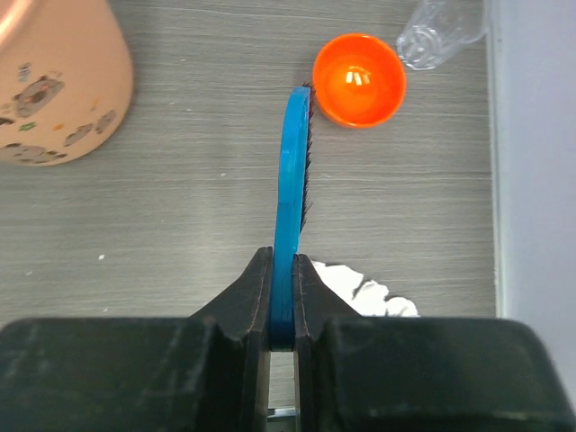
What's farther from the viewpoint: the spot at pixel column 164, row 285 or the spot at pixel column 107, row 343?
the spot at pixel column 164, row 285
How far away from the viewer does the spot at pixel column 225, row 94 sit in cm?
44.1 centimetres
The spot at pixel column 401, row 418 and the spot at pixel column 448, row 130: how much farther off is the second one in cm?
45.3 centimetres
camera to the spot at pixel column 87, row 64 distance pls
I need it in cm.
28.7 centimetres
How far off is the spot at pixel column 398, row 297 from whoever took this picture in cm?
45.5 centimetres
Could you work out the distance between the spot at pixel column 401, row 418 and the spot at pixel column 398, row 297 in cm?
45.4 centimetres
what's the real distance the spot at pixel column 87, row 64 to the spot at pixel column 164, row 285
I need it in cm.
24.8 centimetres
